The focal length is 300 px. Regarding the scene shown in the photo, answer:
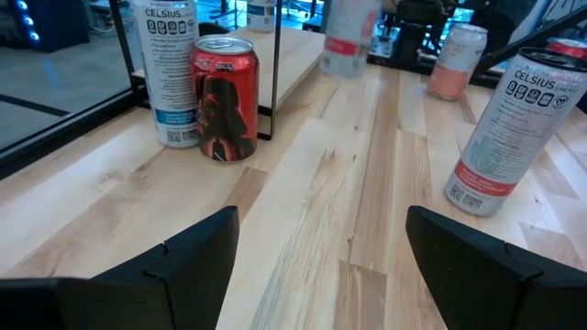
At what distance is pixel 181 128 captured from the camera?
1.077ft

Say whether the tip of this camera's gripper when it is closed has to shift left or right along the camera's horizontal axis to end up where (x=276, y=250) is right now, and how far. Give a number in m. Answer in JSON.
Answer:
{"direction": "left", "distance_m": 0.028}

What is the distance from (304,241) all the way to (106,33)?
3983 mm

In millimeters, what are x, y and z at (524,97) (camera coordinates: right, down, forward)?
(188, -59, 243)

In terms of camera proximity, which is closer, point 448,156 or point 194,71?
point 194,71

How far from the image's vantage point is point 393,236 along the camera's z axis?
29.1cm

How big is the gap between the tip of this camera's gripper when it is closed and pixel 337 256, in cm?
16.7

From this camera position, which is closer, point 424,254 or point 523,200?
point 424,254

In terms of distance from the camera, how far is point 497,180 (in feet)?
0.94

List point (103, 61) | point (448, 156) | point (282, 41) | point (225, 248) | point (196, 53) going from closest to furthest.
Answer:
point (225, 248) → point (196, 53) → point (448, 156) → point (282, 41) → point (103, 61)

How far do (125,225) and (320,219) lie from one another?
18.3 centimetres

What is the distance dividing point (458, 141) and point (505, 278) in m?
0.45

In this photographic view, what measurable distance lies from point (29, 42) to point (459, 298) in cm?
363.3

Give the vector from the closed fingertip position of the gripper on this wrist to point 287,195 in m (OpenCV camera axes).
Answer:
(-0.019, 0.010, 0.209)

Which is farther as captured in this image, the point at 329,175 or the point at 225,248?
the point at 329,175

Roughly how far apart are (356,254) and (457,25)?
0.50 meters

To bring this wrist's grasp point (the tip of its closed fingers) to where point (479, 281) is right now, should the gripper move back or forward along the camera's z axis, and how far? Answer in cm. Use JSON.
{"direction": "back", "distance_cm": 3.9}

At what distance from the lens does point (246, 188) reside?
0.32 metres

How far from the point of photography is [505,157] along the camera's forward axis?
272mm

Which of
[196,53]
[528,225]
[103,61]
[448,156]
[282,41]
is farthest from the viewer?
[103,61]

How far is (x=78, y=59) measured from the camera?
2.58 metres

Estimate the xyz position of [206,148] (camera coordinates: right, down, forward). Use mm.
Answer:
(-99, -22, 329)

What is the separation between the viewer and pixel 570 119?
620 mm

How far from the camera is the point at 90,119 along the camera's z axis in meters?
0.37

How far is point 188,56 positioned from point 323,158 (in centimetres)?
19.1

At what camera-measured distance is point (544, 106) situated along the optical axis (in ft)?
0.78

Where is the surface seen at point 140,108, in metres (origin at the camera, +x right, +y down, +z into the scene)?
(-0.220, -0.085, 0.417)
